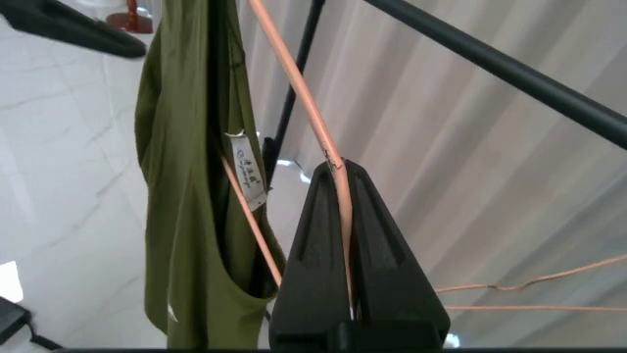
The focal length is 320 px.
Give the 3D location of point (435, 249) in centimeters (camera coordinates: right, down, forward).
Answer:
(52.3, 30.6, 133.6)

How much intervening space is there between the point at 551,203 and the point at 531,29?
0.518 m

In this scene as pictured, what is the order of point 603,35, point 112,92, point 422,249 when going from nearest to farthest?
point 603,35
point 422,249
point 112,92

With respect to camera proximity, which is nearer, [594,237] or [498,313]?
[594,237]

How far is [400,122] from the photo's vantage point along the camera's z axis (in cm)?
130.4

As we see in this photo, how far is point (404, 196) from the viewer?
1.375m

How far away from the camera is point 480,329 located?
1223mm

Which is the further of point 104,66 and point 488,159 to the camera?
point 104,66

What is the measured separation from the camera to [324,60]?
4.968 ft

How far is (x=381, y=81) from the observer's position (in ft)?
4.261

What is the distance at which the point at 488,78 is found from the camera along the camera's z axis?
0.991m

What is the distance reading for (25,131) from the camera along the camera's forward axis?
4.741ft

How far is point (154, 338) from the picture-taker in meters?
1.039

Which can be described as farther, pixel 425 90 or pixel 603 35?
pixel 425 90

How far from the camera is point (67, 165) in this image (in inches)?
54.99

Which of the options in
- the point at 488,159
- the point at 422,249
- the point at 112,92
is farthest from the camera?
the point at 112,92

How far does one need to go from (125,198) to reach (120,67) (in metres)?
1.164

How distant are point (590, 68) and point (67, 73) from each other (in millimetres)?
2429

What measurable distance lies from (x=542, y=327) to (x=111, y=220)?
5.324 feet

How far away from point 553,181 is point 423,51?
605 mm

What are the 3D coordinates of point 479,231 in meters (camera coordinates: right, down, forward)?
(0.624, 0.204, 1.172)

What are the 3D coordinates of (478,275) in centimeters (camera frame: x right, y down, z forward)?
(63.9, 37.5, 120.5)

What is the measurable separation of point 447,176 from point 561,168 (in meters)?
0.357
